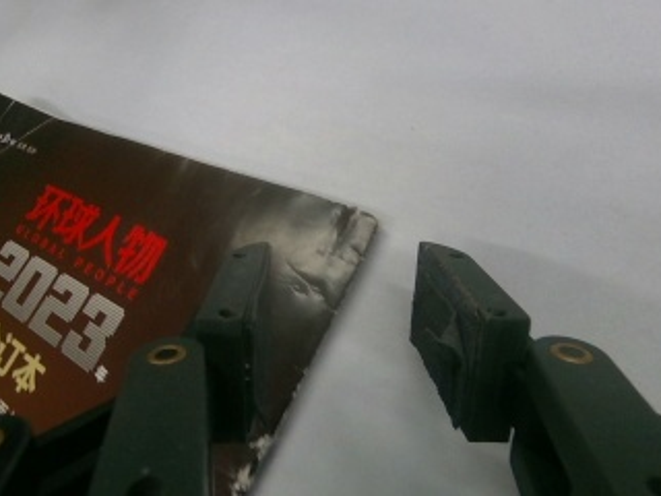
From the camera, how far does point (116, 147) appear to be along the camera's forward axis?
0.174 m

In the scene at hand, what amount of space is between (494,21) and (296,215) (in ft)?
0.298

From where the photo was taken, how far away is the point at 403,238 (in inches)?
5.00

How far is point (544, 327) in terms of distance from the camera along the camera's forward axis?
108 mm

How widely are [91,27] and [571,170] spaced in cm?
23.3

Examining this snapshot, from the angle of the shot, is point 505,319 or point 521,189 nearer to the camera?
point 505,319

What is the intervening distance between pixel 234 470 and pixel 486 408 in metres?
0.072

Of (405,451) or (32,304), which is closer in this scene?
(405,451)

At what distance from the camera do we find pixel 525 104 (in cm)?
13.3

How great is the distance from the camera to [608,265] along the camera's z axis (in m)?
0.109

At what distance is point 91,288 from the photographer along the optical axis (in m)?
0.151

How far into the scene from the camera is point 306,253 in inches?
4.89

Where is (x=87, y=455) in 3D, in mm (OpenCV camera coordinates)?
(-35, 30, 62)

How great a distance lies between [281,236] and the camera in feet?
0.412

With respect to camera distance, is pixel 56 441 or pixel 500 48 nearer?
pixel 56 441

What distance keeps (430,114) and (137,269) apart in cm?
10.6

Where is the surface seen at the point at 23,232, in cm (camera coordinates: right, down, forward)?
(-12.3, -0.6, 17.1)
